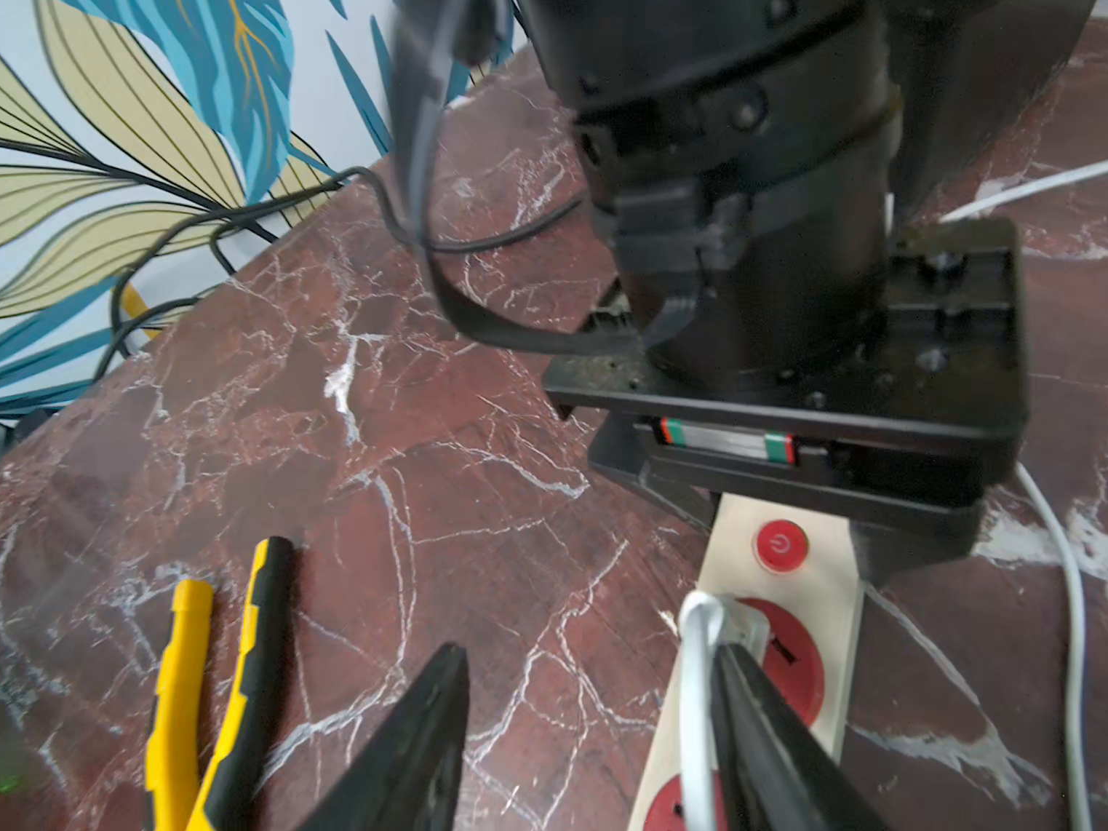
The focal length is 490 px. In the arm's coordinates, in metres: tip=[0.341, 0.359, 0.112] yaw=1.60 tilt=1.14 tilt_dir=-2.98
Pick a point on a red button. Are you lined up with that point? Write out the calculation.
Red button: at (781, 545)
Where the gripper would land if lowered vertically: (652, 717)
Gap right in the picture ≈ 0.045 m
Gap up in the picture ≈ 0.043 m
Picture right, in the arm's axes = (cos(yaw), sin(yaw)) = (cos(1.60), sin(1.60)) = (-0.029, 1.000)
Picture up, in the arm's axes = (-sin(yaw), cos(yaw)) = (-1.000, -0.029)
Move = gap right · picture right + gap up · picture up = 0.045 · (-0.029, 1.000) + 0.043 · (-1.000, -0.029) = (-0.044, 0.044) m
Target = tip + move = (0.341, 0.359) + (-0.044, 0.044) = (0.297, 0.403) m
Distance to move = √((-0.044)² + 0.044²) = 0.062 m
Lined up (within 0.02 m)? 0.062 ≥ 0.02, so no
